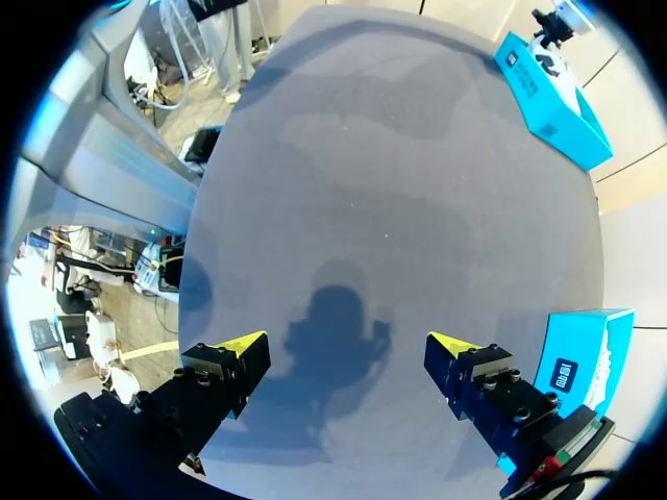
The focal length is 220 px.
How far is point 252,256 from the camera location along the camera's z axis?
280 millimetres

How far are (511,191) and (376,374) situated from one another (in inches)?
14.61

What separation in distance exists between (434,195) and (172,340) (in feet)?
5.107

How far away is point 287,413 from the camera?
0.253 m

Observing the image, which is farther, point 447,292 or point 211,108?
point 211,108

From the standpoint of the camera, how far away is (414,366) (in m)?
0.264

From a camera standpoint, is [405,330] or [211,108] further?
[211,108]

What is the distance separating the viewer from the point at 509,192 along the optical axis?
296 mm

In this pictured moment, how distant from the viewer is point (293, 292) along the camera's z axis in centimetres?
27.5

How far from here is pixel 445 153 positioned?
0.302m

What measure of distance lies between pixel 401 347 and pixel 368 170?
0.249 m

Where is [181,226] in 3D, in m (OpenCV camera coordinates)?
(-0.573, -0.102, 0.594)

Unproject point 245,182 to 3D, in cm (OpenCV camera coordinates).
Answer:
(-15.5, -11.1, 29.3)

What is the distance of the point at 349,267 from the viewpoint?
279mm

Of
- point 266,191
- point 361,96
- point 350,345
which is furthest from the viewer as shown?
point 361,96

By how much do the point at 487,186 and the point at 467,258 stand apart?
0.132 meters

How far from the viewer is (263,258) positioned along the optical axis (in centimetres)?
28.0

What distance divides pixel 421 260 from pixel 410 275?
0.025m

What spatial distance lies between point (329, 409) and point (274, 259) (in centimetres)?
22.6

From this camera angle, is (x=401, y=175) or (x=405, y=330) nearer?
(x=405, y=330)

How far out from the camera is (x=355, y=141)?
302mm

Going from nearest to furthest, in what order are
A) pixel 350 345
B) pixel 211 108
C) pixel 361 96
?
1. pixel 350 345
2. pixel 361 96
3. pixel 211 108

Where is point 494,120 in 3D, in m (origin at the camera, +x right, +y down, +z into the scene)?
(0.306, -0.285, 0.317)
